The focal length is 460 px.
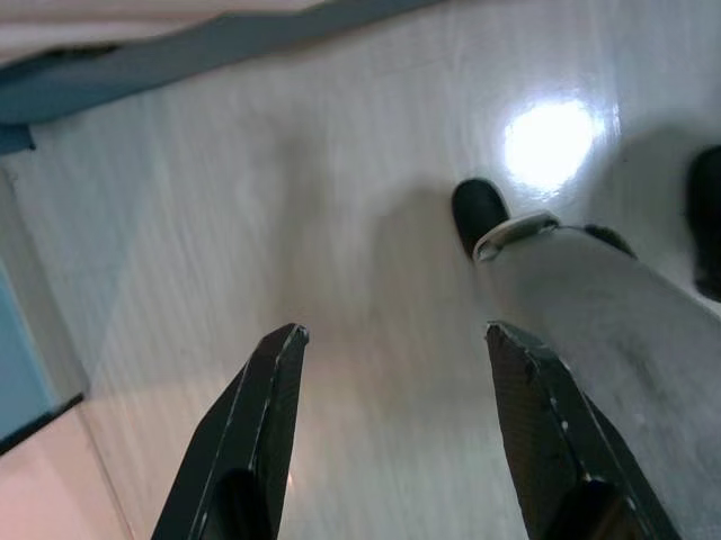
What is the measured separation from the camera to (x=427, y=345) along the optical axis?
0.641 m

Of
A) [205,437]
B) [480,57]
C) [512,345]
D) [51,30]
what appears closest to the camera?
[205,437]

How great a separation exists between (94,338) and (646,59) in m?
0.920

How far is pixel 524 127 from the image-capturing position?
56.3cm

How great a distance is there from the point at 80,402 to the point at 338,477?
1.606 ft

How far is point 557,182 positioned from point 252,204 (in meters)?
0.411

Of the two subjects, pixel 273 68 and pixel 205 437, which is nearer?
pixel 205 437

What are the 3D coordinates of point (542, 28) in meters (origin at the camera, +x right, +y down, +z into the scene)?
(0.212, -0.285, 0.541)

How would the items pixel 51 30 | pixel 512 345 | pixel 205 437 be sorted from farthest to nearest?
pixel 51 30, pixel 512 345, pixel 205 437

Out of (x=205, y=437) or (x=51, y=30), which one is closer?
(x=205, y=437)

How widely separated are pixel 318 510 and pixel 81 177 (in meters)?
0.667

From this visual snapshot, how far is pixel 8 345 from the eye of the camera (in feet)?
2.269

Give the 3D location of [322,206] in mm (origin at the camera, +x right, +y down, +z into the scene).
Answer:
(-57, -86, 638)

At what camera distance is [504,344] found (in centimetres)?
10.5

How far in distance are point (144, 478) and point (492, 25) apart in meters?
0.912

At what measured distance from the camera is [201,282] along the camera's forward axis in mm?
712

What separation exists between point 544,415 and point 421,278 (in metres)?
0.547

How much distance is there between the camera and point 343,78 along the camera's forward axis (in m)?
0.593

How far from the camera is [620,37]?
52.8 cm

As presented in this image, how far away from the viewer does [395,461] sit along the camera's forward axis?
700 mm

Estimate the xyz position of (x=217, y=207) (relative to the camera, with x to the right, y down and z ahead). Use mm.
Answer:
(-215, -89, 677)

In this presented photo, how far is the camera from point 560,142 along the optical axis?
1.831 feet
